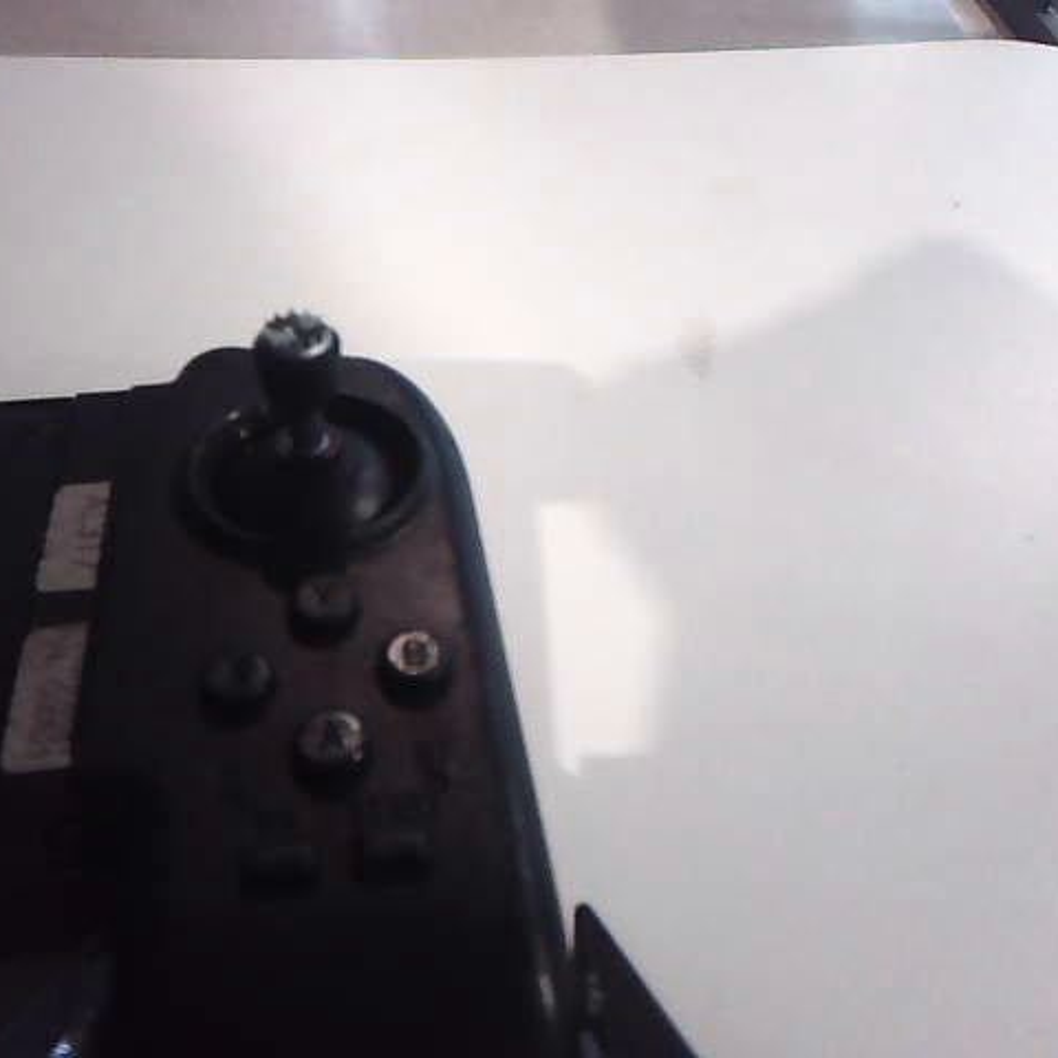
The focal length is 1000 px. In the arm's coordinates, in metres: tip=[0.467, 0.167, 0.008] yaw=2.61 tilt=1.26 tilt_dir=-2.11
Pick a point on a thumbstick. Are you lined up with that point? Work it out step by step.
Thumbstick: at (294, 351)
Going straight down, the gripper lands at: (353, 915)
Gap right in the picture ≈ -0.010 m
Gap up in the picture ≈ 0.049 m
Picture right, in the arm's axes = (cos(yaw), sin(yaw)) = (cos(2.61), sin(2.61)) = (-0.862, 0.507)
Picture up, in the arm's axes = (-sin(yaw), cos(yaw)) = (-0.507, -0.862)
Move = gap right × picture right + gap up × picture up = -0.010 × (-0.862, 0.507) + 0.049 × (-0.507, -0.862) = (-0.016, -0.047) m
New position = tip + move = (0.467, 0.167) + (-0.016, -0.047) = (0.451, 0.120) m
Distance to move = √((-0.016)² + (-0.047)²) = 0.050 m
Lined up (within 0.02 m)? 0.050 ≥ 0.02, so no
